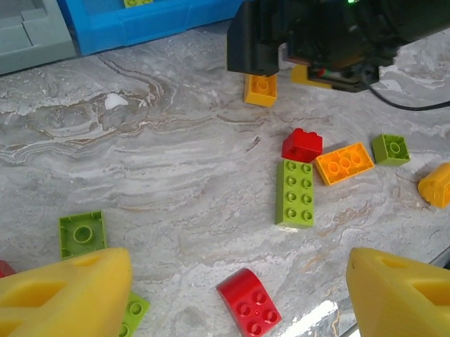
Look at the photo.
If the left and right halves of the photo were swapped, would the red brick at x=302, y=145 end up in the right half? no
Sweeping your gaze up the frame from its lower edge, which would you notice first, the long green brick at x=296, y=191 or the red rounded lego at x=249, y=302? the red rounded lego
